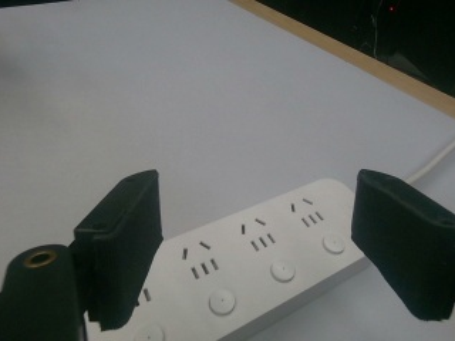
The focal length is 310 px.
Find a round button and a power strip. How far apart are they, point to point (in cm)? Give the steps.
Round button: pixel (221, 301), depth ≈ 17.0 cm
Power strip: pixel (248, 266), depth ≈ 18.8 cm
Offset across the image ≈ 2.2 cm
Depth offset = 18.8 - 17.0 = 1.8 cm
Total distance = sqrt(offset across the image^2 + depth offset^2) = sqrt(2.2^2 + 1.8^2) = 2.8 cm
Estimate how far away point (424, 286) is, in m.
0.073
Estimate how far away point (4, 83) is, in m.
0.349
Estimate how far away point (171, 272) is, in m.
0.181
